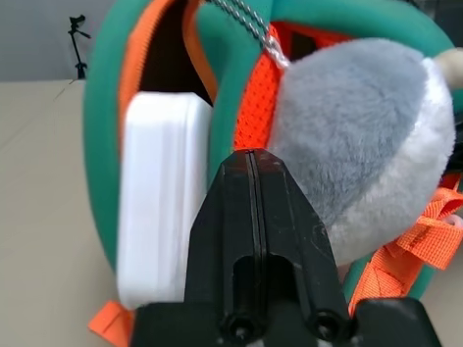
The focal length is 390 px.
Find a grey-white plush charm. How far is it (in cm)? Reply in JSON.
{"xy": [364, 126], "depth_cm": 10.8}
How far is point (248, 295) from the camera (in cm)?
7.2
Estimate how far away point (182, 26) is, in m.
0.166
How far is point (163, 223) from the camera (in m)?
0.155
